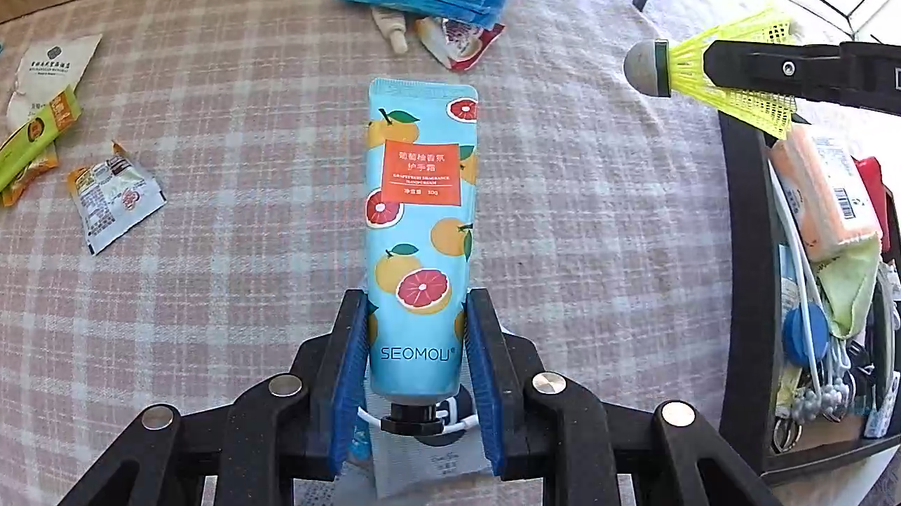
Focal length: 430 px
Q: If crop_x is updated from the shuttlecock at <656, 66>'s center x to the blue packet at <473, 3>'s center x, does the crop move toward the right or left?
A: Left
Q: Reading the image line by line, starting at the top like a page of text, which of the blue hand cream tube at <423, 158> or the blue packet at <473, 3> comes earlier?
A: The blue packet
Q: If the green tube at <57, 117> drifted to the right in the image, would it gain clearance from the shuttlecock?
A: No
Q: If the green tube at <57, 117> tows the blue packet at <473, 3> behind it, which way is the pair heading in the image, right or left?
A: Left
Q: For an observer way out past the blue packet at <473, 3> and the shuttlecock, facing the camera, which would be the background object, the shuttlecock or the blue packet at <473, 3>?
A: The shuttlecock
